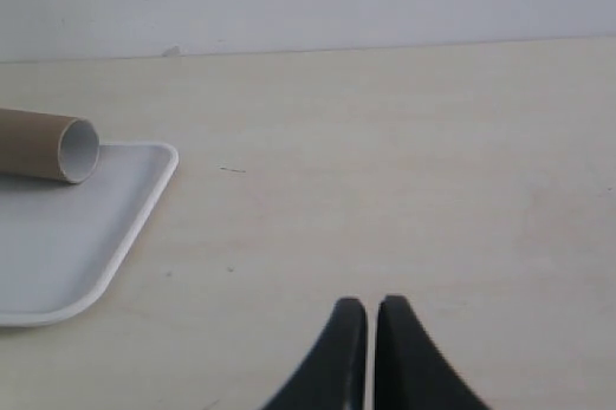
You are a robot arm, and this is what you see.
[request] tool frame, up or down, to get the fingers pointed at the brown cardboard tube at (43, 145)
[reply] Down.
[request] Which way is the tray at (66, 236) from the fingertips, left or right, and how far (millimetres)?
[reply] 215 millimetres left.
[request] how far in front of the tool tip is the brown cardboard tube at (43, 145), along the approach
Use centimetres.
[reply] 32.5 centimetres.
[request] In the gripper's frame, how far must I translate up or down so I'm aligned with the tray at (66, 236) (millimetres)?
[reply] 107 millimetres down.
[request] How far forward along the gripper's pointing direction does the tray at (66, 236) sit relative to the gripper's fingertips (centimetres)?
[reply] About 27.6 centimetres.
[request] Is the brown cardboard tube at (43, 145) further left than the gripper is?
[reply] yes
